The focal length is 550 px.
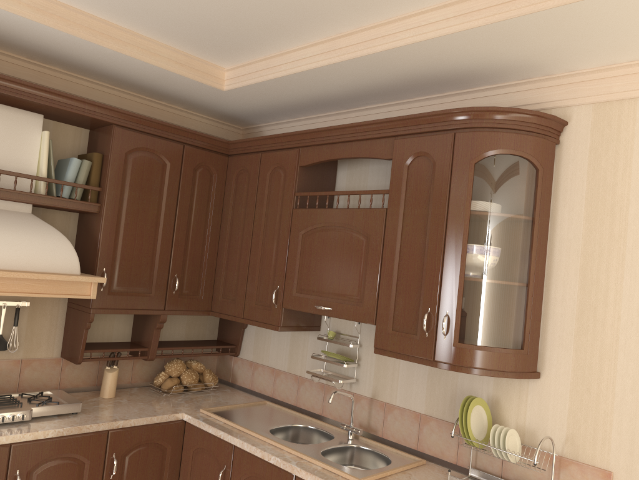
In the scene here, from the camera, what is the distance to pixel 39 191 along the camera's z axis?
8.64ft

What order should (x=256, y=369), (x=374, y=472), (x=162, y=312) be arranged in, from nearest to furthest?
(x=374, y=472) → (x=162, y=312) → (x=256, y=369)

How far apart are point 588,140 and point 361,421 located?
1.65 m

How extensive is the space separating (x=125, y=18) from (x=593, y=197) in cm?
205

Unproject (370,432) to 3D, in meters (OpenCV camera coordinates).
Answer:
(0.25, 0.94, 2.70)

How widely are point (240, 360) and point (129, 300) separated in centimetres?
89

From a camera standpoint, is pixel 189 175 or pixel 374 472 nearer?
pixel 374 472

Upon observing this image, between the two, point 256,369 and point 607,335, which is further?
point 256,369

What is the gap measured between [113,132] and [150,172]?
0.27 metres

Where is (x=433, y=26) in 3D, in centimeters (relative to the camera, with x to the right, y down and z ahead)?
(41, -77, 200)

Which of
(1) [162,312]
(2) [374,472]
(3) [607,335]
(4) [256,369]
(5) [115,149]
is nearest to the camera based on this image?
(3) [607,335]

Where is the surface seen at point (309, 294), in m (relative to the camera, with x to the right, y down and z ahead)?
(-0.05, 0.26, 2.69)

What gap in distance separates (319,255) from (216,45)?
1086mm

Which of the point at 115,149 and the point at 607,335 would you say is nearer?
the point at 607,335

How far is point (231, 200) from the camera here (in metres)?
3.21

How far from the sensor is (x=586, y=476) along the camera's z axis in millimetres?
2010

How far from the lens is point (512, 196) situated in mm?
2130

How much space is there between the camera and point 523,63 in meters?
2.15

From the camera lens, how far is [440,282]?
219 cm

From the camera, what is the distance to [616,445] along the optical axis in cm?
196

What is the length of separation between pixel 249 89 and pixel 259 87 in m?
0.07

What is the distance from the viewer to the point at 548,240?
2.21 meters

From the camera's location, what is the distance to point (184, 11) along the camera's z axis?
224cm
